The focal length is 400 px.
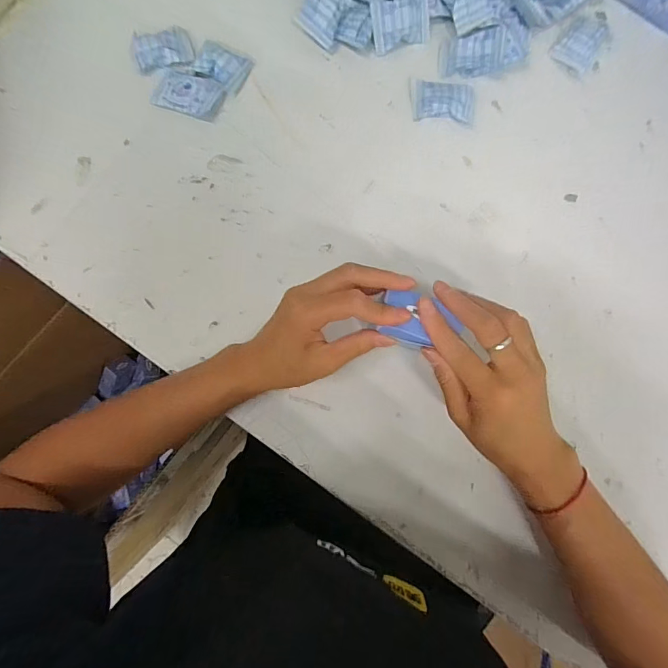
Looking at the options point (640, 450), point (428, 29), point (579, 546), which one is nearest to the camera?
point (579, 546)

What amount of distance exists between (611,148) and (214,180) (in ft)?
1.342

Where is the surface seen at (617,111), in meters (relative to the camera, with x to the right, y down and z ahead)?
(0.298, -0.234, 0.418)

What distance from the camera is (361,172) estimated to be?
0.398m

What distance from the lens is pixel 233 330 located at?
0.373 metres

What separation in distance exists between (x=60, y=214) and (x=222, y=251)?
160 millimetres

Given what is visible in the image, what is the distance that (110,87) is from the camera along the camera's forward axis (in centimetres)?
39.5

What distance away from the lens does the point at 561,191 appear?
0.406m

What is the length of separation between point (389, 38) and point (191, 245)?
0.954 ft

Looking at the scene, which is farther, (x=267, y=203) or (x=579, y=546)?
(x=267, y=203)

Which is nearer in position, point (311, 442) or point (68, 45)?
point (311, 442)

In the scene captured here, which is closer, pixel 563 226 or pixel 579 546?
pixel 579 546

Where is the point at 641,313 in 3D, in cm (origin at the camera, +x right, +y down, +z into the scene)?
(30.6, -2.1, 39.4)

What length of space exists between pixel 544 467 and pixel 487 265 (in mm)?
195

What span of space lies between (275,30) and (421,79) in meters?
0.162

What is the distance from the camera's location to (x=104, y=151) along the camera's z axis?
39.1 cm

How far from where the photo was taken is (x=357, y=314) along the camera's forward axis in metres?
0.270

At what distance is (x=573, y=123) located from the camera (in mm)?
414

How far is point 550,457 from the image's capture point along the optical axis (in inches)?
11.38

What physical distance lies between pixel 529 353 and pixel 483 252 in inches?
5.81

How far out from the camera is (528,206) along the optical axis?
40.1 centimetres

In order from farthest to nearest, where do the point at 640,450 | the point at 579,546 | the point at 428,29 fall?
the point at 428,29 > the point at 640,450 > the point at 579,546

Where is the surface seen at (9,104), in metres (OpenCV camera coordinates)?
(-0.320, -0.226, 0.391)
